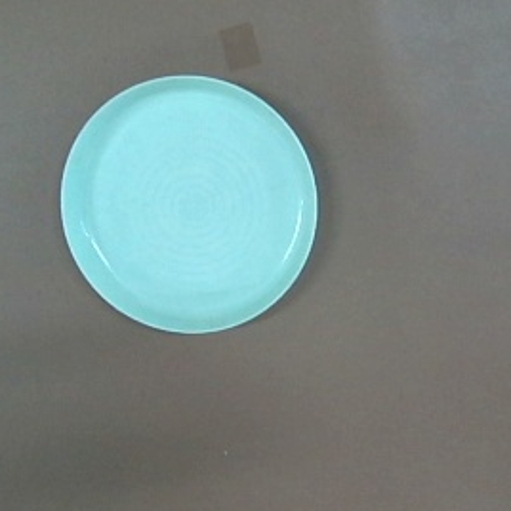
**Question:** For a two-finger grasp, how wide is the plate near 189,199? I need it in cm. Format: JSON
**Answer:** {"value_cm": 18.5}

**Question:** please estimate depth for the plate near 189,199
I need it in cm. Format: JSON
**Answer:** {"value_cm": 54.4}

